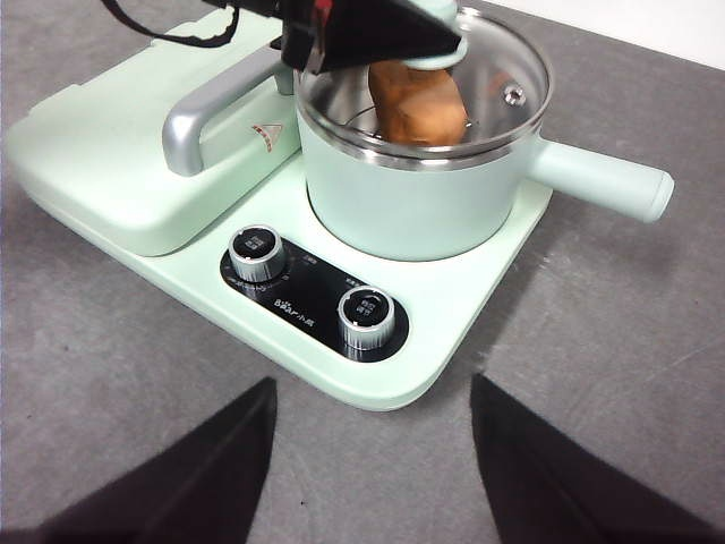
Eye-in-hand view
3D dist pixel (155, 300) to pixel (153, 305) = 4 millimeters
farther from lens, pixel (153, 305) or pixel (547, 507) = pixel (153, 305)
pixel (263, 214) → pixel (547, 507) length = 315 millimeters
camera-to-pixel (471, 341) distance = 369 millimeters
